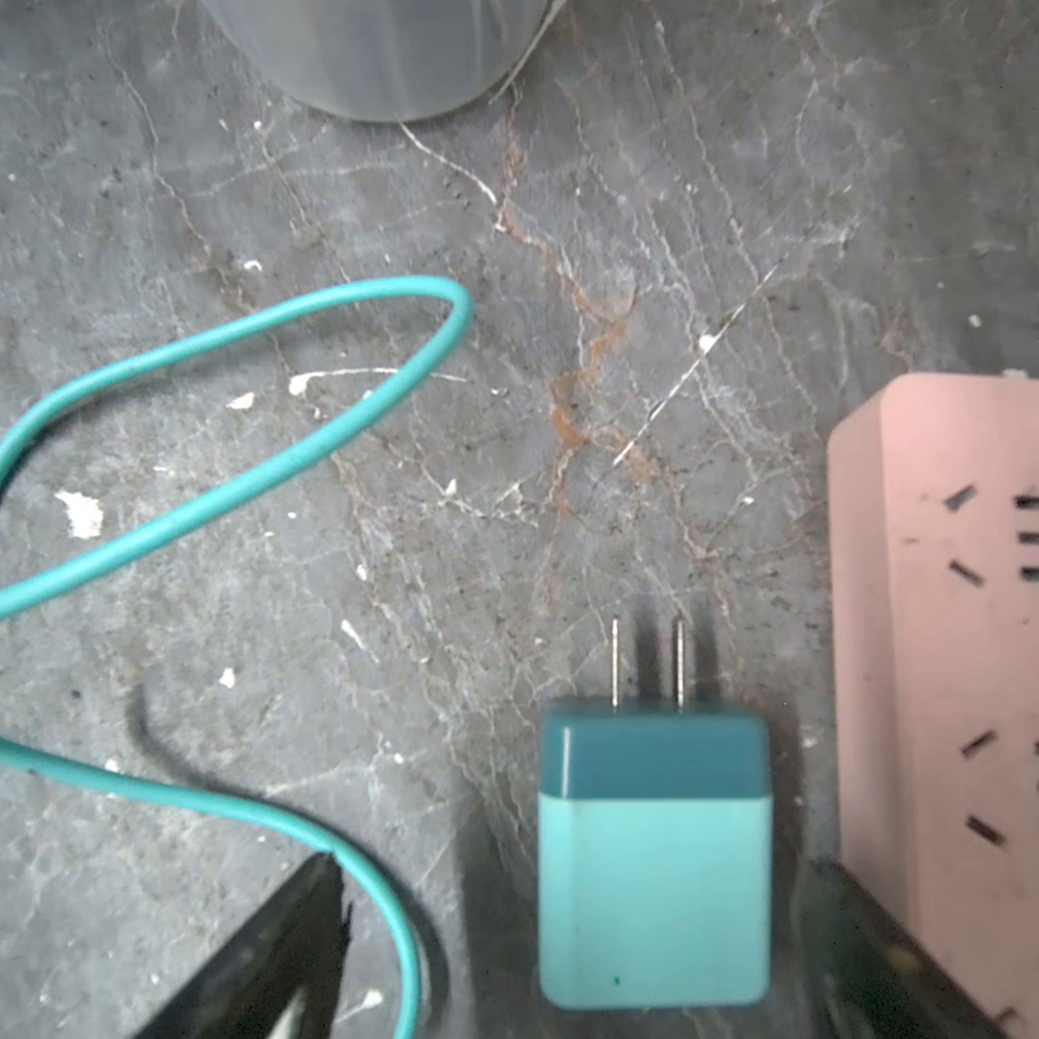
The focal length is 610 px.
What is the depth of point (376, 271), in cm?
14.1
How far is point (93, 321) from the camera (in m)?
0.134
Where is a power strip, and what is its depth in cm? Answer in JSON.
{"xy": [988, 798], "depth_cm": 10.7}
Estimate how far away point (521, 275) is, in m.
0.144
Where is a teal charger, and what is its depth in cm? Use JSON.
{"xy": [652, 776], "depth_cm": 10.0}
